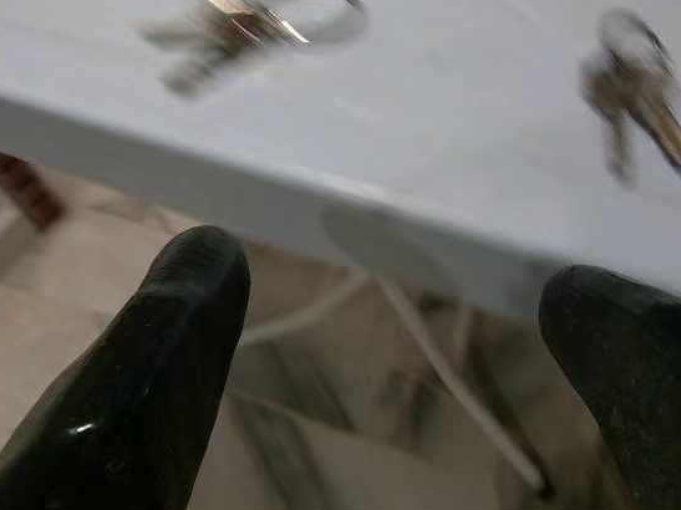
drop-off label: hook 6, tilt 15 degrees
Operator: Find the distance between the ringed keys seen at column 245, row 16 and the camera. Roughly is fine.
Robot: 199 mm
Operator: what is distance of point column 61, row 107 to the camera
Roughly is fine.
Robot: 176 mm
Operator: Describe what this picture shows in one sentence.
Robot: Two dark gripper fingers are in front of the edge of a white surface with two bunches of keys on it, above a blurry pale floor.
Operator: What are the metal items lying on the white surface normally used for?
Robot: They are used to open and close locks.
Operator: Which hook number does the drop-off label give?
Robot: Hook 6
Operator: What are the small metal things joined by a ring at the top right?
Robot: A bunch of keys
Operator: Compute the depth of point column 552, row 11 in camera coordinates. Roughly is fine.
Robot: 197 mm
